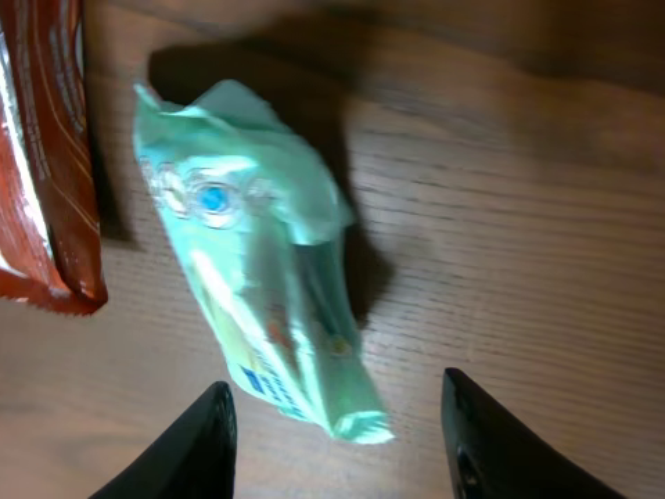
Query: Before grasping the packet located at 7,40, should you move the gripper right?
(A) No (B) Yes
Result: A
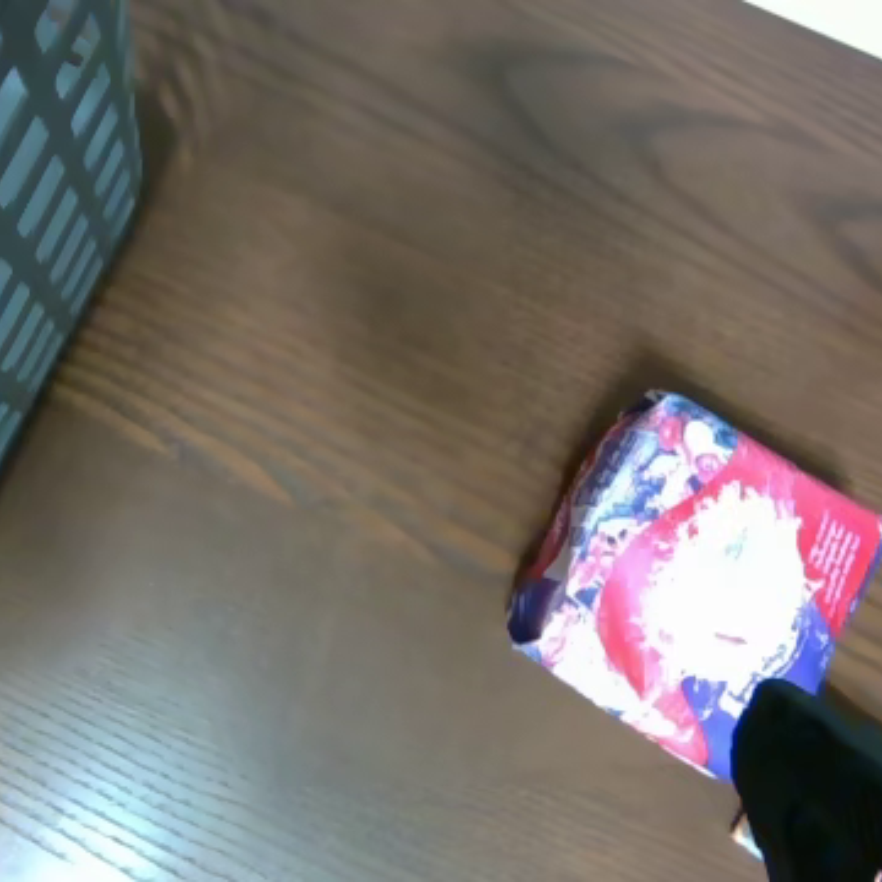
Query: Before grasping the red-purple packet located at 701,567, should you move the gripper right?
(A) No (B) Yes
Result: B
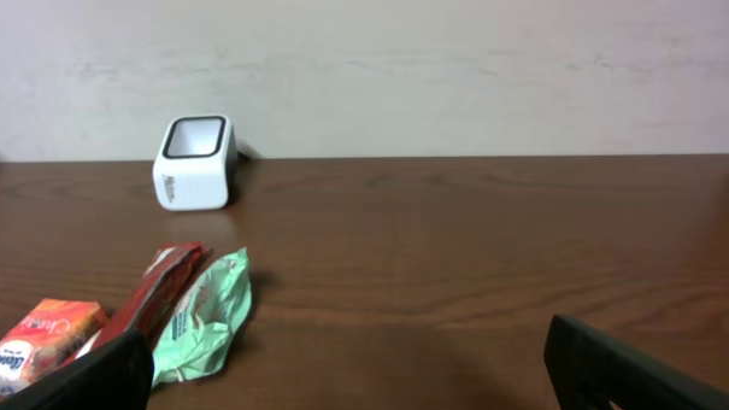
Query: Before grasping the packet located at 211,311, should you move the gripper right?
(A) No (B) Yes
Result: A
